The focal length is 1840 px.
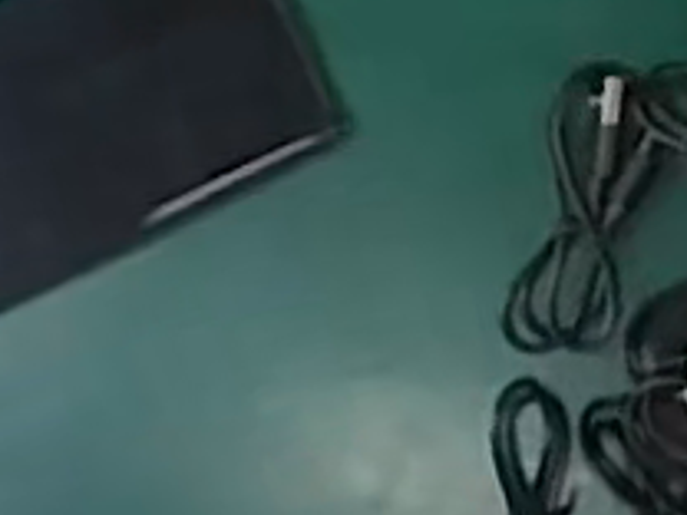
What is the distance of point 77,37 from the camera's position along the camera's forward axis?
0.495 metres

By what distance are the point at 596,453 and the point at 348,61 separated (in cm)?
12.5

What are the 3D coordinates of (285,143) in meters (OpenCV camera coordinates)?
(-0.015, -0.030, 0.495)

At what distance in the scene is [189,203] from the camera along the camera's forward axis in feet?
1.639

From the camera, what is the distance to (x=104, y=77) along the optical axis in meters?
0.496

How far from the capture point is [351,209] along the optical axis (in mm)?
493

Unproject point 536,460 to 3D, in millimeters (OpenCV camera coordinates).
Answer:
(51, 53, 480)

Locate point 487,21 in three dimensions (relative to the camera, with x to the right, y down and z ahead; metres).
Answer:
(0.038, -0.062, 0.492)

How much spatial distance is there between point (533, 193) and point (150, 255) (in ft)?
0.345

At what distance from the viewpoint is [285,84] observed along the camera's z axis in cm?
49.2

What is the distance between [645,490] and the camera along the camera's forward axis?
46.6 cm

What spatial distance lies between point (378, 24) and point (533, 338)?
0.094 metres

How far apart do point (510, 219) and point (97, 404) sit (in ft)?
0.404

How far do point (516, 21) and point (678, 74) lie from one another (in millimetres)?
46

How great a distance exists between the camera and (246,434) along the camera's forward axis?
0.498m

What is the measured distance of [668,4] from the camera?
1.580 feet

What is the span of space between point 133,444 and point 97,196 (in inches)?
2.67

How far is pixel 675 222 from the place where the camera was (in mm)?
473
